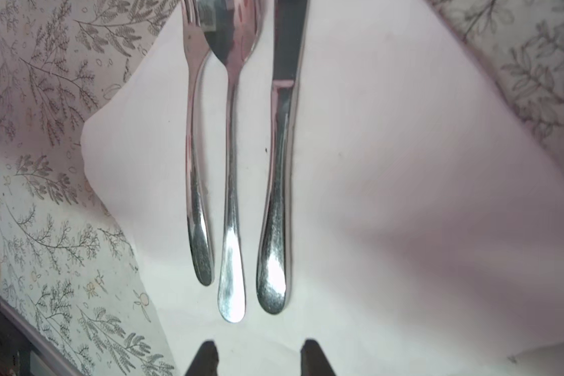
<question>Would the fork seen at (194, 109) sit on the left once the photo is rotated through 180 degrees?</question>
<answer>no</answer>
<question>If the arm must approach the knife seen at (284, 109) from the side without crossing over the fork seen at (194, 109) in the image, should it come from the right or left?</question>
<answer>right</answer>
